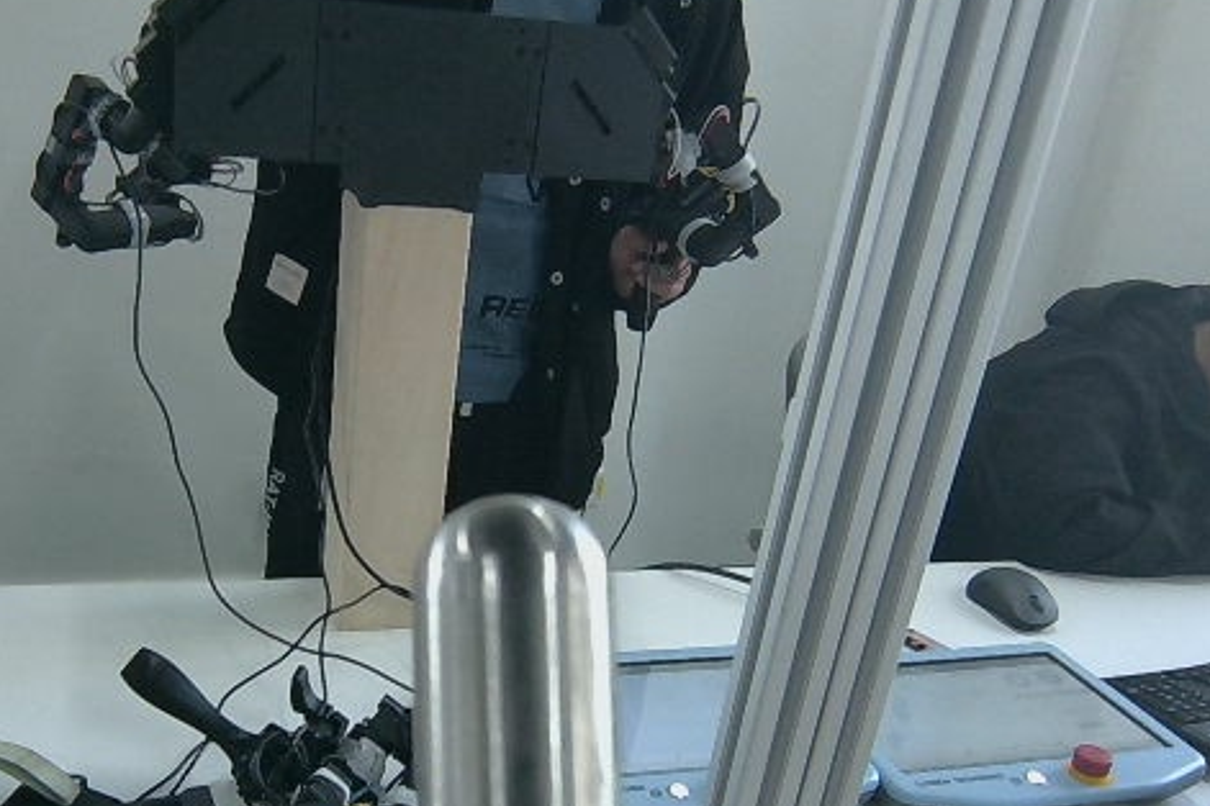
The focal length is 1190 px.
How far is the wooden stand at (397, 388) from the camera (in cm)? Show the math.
True span: about 34.0 cm
Edges: (387, 579), (407, 207)
Span in the image = sqrt((407 - 387)^2 + (579 - 207)^2) = 373 px
Depth = focal length * true span / span in the image = 1190 * 34.0 / 373 = 108.5 cm
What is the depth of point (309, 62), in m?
0.93
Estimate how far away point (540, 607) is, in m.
0.11
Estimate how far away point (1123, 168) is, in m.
2.18
